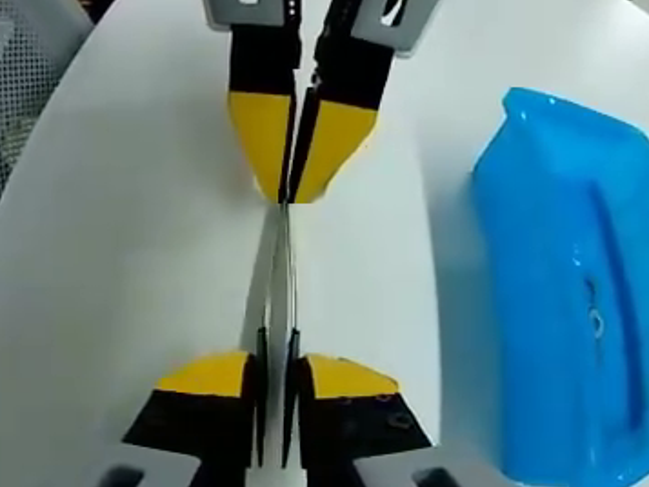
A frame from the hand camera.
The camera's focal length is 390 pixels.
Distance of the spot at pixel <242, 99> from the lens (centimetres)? 11.1 centimeters
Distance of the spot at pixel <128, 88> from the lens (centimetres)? 17.1 centimeters
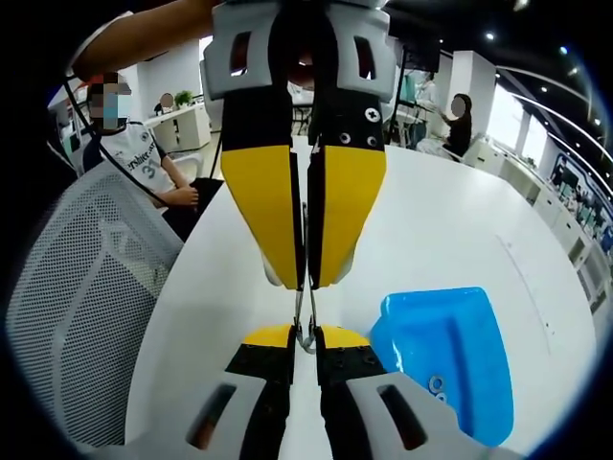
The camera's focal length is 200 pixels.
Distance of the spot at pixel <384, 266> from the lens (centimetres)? 22.9 centimeters
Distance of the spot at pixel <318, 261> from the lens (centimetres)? 6.4 centimeters
